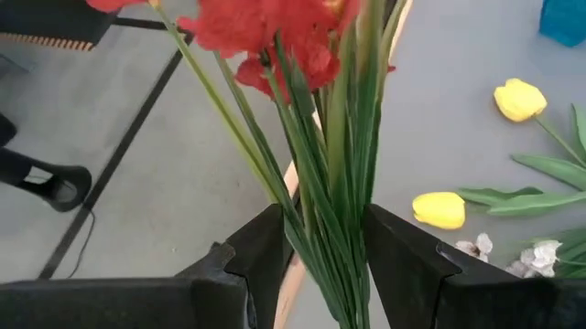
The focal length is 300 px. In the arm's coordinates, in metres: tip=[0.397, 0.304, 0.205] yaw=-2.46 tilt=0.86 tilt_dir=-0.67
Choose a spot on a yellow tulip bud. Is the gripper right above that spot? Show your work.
Yellow tulip bud: pixel (519, 99)
Where the gripper would land: (323, 219)
Gap right in the picture ≈ 0.174 m
Gap up in the picture ≈ 0.161 m
Picture right, in the arm's axes = (cos(yaw), sin(yaw)) = (cos(-2.46), sin(-2.46)) = (-0.777, -0.630)
Picture up, in the arm's axes = (-sin(yaw), cos(yaw)) = (0.630, -0.777)
Move = gap right * picture right + gap up * picture up = 0.174 * (-0.777, -0.630) + 0.161 * (0.630, -0.777) = (-0.034, -0.235) m
Goal = tip + move = (0.397, 0.304) + (-0.034, -0.235) = (0.363, 0.069) m
Distance to move = sqrt((-0.034)^2 + (-0.235)^2) = 0.237 m
Lined up (within 0.02 m)? 0.237 >= 0.02, so no
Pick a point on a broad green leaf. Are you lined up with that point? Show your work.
Broad green leaf: pixel (526, 205)
Where the gripper would land: (323, 219)
Gap right in the picture ≈ 0.154 m
Gap up in the picture ≈ 0.058 m
Picture right, in the arm's axes = (cos(yaw), sin(yaw)) = (cos(-2.46), sin(-2.46)) = (-0.777, -0.630)
Picture up, in the arm's axes = (-sin(yaw), cos(yaw)) = (0.630, -0.777)
Move = gap right * picture right + gap up * picture up = 0.154 * (-0.777, -0.630) + 0.058 * (0.630, -0.777) = (-0.083, -0.142) m
Goal = tip + move = (0.397, 0.304) + (-0.083, -0.142) = (0.314, 0.162) m
Distance to move = sqrt((-0.083)^2 + (-0.142)^2) = 0.164 m
Lined up (within 0.02 m)? 0.164 >= 0.02, so no
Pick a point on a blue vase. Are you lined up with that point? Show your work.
Blue vase: pixel (562, 23)
Where the gripper would land: (323, 219)
Gap right in the picture ≈ 0.241 m
Gap up in the picture ≈ 0.248 m
Picture right, in the arm's axes = (cos(yaw), sin(yaw)) = (cos(-2.46), sin(-2.46)) = (-0.777, -0.630)
Picture up, in the arm's axes = (-sin(yaw), cos(yaw)) = (0.630, -0.777)
Move = gap right * picture right + gap up * picture up = 0.241 * (-0.777, -0.630) + 0.248 * (0.630, -0.777) = (-0.031, -0.345) m
Goal = tip + move = (0.397, 0.304) + (-0.031, -0.345) = (0.366, -0.041) m
Distance to move = sqrt((-0.031)^2 + (-0.345)^2) = 0.346 m
Lined up (within 0.02 m)? 0.346 >= 0.02, so no
